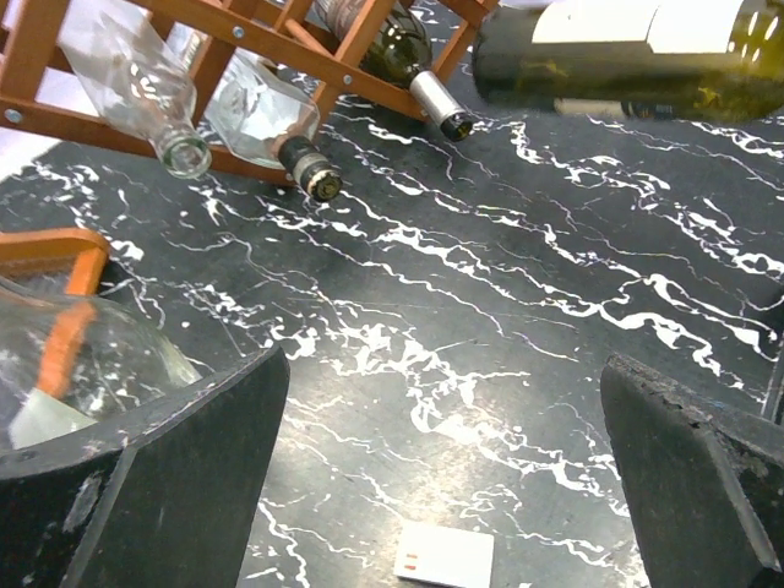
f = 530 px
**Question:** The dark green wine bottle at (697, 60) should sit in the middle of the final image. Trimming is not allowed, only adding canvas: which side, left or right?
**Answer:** right

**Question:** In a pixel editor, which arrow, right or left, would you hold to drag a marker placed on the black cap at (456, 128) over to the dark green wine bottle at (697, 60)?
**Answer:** right

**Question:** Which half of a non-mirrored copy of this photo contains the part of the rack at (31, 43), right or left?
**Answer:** left

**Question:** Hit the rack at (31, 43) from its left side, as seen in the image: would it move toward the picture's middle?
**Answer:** yes

